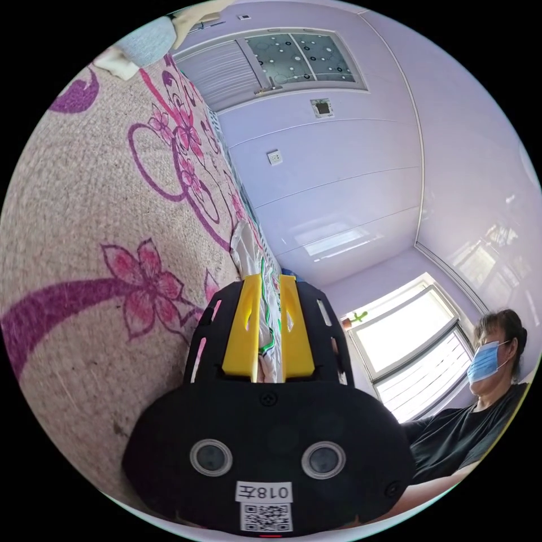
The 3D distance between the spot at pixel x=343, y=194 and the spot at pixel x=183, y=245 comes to 161.8cm.
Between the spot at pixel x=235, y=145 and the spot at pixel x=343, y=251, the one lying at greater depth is the spot at pixel x=343, y=251.
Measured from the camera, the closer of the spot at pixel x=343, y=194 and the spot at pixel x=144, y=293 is the spot at pixel x=144, y=293.
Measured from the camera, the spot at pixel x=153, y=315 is 6.2cm away.
